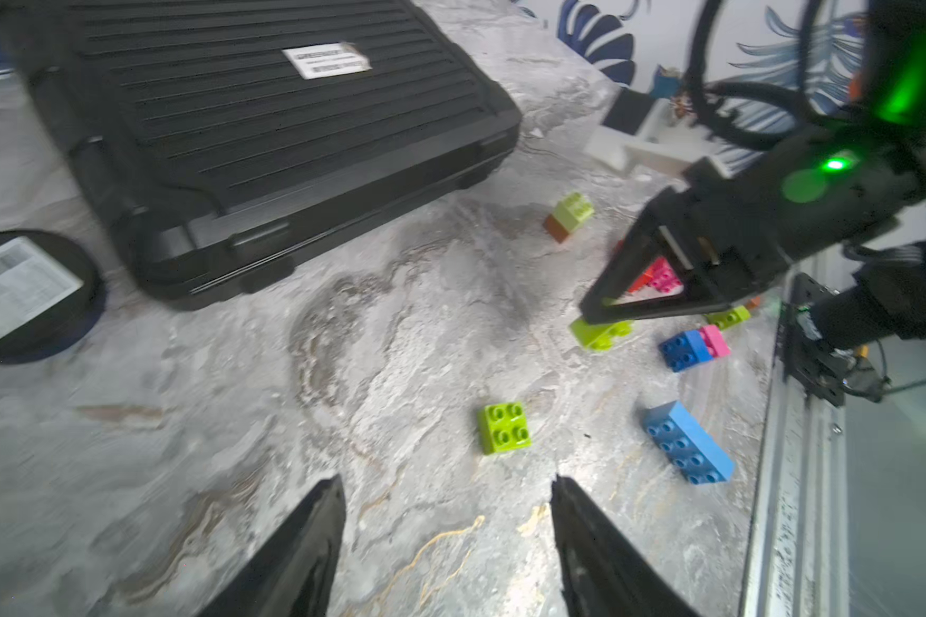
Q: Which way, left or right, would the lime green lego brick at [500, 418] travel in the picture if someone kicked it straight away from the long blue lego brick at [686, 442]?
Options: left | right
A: left
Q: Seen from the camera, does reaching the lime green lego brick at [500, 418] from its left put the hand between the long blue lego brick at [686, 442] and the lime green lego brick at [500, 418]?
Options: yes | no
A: no
